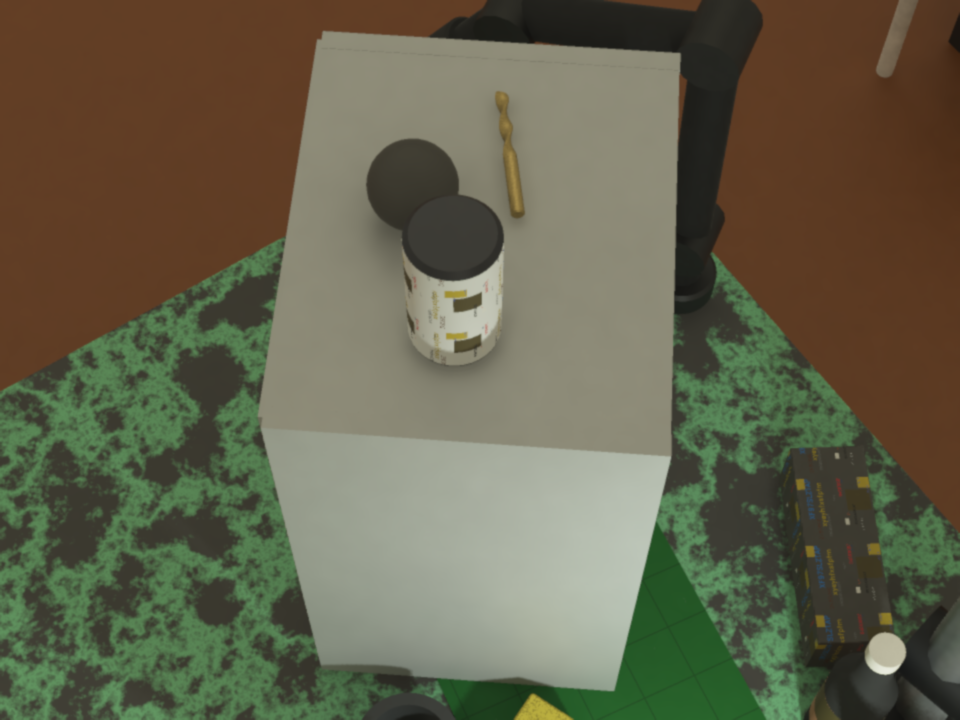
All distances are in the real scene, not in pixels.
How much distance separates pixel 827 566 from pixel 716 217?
37.6cm

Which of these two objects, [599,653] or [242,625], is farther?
[242,625]

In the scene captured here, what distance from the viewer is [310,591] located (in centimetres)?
140.3

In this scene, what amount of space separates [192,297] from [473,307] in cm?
76.7

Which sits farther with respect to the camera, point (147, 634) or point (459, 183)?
point (147, 634)

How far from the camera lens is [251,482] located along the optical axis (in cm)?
168.3

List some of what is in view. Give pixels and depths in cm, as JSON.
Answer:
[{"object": "bottle", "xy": [861, 683], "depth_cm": 140.1}]

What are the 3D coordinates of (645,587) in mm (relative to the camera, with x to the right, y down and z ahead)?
(163, 224, 1628)

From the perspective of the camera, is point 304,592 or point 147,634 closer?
point 304,592

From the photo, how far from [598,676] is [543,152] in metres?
0.544

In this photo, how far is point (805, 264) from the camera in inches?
102.28

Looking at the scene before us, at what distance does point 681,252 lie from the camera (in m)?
1.683

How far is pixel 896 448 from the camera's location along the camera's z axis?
244.4cm

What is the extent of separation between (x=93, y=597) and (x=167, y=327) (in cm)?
30.9

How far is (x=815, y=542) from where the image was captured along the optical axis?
1578 mm

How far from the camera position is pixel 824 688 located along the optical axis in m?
1.463

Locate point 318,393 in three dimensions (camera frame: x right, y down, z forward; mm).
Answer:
(-112, 23, 1145)

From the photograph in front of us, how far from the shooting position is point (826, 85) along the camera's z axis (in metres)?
2.768
